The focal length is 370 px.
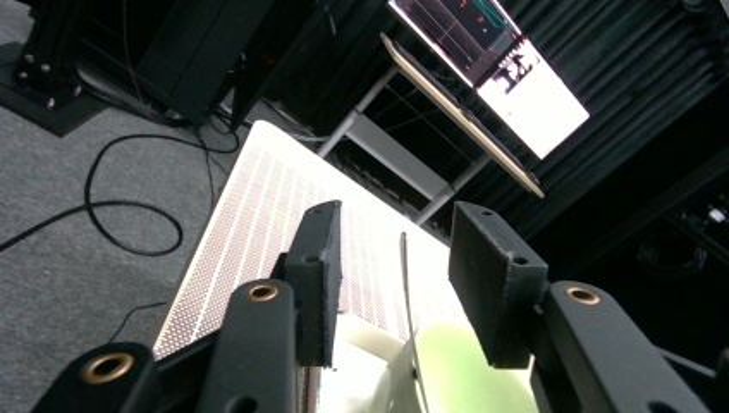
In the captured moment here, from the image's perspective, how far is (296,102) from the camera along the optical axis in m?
2.248

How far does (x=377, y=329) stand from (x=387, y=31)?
2.049m

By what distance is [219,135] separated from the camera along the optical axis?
65.04 inches

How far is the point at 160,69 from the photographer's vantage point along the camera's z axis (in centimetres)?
135.5

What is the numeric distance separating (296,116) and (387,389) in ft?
7.337

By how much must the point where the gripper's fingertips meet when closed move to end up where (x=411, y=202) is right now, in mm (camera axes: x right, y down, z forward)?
(323, -42, 2514)

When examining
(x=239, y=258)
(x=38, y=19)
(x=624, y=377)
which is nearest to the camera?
(x=624, y=377)

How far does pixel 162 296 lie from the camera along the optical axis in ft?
3.079

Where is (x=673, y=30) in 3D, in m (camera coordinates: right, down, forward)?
(1.752, -1.004, 2.105)

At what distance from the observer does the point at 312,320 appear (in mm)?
74

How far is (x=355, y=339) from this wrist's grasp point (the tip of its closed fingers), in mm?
161

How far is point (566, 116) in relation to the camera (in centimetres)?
201.3

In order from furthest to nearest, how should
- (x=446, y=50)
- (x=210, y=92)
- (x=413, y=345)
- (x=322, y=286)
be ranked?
(x=446, y=50) → (x=210, y=92) → (x=413, y=345) → (x=322, y=286)

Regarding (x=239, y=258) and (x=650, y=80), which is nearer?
(x=239, y=258)

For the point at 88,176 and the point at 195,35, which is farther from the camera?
the point at 195,35

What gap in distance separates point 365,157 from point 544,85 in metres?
1.106

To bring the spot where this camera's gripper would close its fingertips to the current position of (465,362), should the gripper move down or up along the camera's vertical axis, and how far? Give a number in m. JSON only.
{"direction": "down", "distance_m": 0.089}

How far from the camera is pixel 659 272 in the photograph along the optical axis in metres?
1.469

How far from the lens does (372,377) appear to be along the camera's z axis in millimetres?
243

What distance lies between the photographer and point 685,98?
2281 mm

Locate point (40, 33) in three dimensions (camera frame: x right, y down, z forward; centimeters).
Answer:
(-90.1, -48.2, 103.3)

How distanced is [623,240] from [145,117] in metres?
1.946

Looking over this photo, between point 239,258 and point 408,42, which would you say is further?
point 408,42

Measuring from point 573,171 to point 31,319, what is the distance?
2731mm

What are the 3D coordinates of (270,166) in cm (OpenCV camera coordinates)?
(-8.7, -3.8, 34.9)

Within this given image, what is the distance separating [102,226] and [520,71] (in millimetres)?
1879

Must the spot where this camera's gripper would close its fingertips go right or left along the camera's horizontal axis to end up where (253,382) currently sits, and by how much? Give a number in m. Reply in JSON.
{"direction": "left", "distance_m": 0.024}
